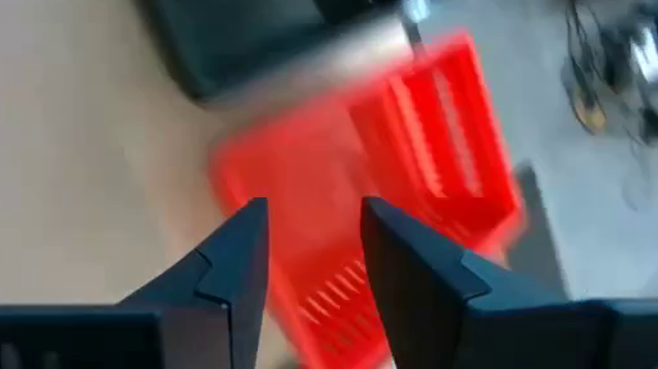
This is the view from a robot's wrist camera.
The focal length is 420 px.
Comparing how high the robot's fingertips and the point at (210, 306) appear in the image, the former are higher.
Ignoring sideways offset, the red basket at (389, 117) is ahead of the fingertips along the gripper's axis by 0.229 m.
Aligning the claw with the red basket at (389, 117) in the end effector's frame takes 0.070 m to the right and 0.036 m down.
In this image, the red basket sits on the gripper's right.
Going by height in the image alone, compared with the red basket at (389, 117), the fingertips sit lower.
